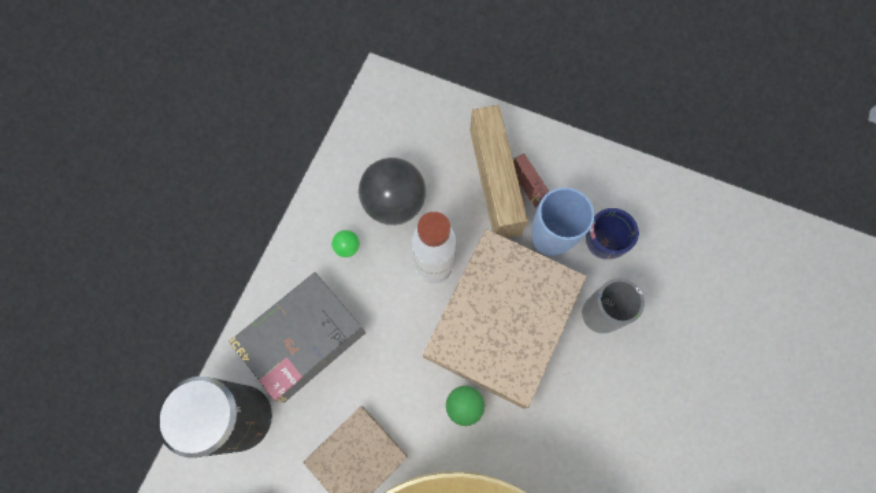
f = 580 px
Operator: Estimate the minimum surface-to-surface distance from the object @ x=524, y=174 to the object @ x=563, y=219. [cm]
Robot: 1.5 centimetres
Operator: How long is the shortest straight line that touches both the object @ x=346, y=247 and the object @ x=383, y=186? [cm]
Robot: 2.5 centimetres
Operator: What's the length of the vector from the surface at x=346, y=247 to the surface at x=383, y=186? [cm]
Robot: 8.0 centimetres
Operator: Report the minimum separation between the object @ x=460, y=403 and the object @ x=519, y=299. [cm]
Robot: 0.6 centimetres
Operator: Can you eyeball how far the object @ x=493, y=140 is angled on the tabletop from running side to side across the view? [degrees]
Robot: 79 deg
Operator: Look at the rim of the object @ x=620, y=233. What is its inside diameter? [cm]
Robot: 4.4 centimetres
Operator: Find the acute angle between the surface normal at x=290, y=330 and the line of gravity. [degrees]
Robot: 0 deg
